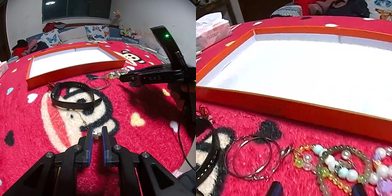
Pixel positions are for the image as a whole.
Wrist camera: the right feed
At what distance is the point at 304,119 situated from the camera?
18.0 centimetres

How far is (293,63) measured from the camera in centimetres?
27.8

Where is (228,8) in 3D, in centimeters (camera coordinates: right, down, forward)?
(-97.7, -134.7, 235.5)

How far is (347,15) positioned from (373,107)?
1319 millimetres

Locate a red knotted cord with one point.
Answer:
[203, 112]

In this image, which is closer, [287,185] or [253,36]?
[287,185]

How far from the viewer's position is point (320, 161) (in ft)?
0.455

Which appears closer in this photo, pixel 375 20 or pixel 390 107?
pixel 390 107

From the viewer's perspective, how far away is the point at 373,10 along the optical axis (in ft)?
4.415

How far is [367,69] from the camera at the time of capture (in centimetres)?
23.4

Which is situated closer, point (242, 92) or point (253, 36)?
point (242, 92)

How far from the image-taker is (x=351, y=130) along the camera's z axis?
0.518ft

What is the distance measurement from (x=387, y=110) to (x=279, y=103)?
0.362ft

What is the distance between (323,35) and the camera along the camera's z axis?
311 mm

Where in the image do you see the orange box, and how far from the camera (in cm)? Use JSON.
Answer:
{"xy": [303, 107], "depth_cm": 16.5}

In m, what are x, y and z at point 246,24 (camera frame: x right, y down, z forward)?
(-0.166, -0.259, 0.588)

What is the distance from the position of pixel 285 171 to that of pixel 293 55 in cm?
20.0

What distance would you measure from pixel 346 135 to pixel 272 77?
13.9cm

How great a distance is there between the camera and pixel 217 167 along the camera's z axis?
0.162 metres

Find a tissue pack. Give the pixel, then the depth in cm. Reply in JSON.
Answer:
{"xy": [210, 33], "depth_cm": 47.6}
